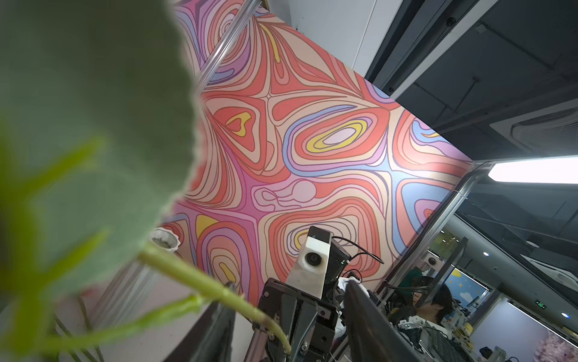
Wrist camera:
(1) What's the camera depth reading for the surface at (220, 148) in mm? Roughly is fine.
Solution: around 819 mm
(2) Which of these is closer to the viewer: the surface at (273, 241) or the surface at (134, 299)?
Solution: the surface at (134, 299)
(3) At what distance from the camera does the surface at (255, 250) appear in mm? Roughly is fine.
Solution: around 798 mm
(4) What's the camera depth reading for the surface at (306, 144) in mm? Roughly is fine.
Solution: around 777 mm
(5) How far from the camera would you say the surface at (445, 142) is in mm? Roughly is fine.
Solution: around 726 mm
